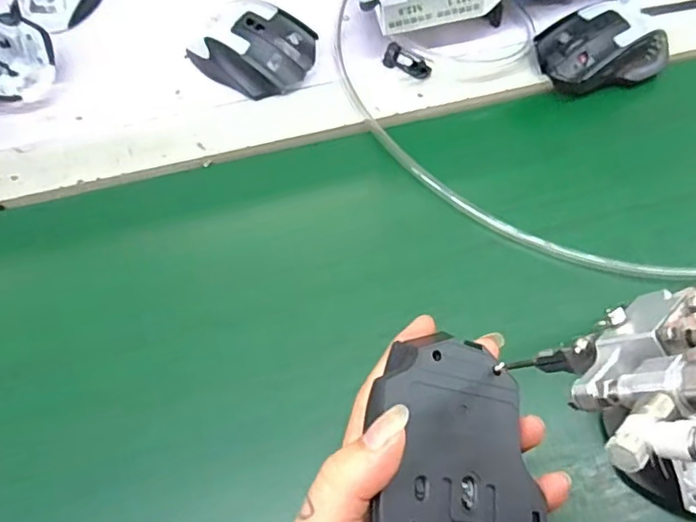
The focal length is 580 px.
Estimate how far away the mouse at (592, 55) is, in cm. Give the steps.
Endpoints: (537, 60), (666, 34)
True size ≈ 10.6 cm
Apparent size = √((666 − 537)² + (60 − 34)²) = 132 px
Distance from the camera = focal length × true size / apparent size = 580 × 10.6 / 132 = 46.6 cm
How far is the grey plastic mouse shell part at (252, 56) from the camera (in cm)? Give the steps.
Endpoints: (209, 19), (304, 81)
True size ≈ 9.1 cm
Apparent size = √((304 − 209)² + (81 − 19)²) = 113 px
Distance from the camera = focal length × true size / apparent size = 580 × 9.1 / 113 = 46.7 cm
